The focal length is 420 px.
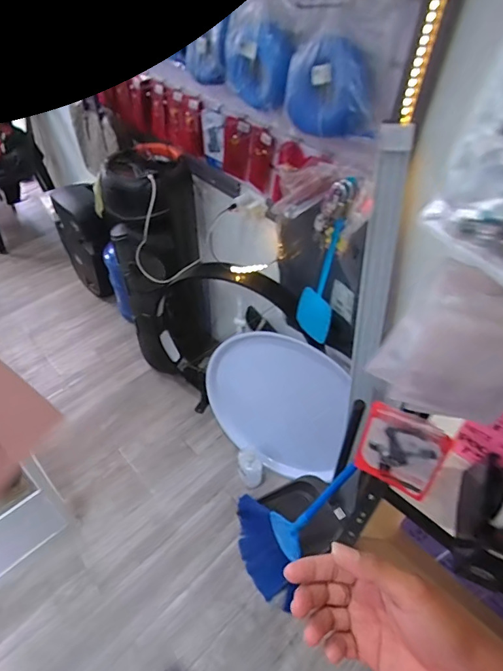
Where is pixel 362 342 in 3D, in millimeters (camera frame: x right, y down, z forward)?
(269, 17, 1035)

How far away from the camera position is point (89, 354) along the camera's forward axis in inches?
70.58

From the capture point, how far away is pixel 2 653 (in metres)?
1.14

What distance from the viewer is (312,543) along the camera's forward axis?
1.29 meters

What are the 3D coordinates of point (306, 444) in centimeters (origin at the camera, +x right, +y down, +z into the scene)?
(18.4, 36.8, 144.5)

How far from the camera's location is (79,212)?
1.65m

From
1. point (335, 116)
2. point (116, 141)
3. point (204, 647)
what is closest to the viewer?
point (335, 116)

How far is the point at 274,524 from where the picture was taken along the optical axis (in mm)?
1300

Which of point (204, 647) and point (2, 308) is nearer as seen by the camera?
point (204, 647)

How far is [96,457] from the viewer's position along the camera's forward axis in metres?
1.50

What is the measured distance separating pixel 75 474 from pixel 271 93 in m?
1.31

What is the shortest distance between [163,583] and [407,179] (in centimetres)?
128.0

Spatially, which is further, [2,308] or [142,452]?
[2,308]

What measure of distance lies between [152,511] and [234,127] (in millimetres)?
1201

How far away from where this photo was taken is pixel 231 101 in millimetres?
1037

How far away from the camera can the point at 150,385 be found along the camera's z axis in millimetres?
1737

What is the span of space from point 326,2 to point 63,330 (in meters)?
1.59

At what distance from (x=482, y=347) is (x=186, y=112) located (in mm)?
1035

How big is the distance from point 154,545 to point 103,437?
1.398 ft

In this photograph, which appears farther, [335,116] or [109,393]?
[109,393]

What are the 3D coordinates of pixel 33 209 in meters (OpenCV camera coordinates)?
(-1.235, -0.710, 2.339)

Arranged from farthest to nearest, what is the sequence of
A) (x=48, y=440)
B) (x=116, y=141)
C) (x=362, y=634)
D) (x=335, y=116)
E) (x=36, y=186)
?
(x=36, y=186) → (x=48, y=440) → (x=116, y=141) → (x=335, y=116) → (x=362, y=634)

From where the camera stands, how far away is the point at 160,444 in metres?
1.56
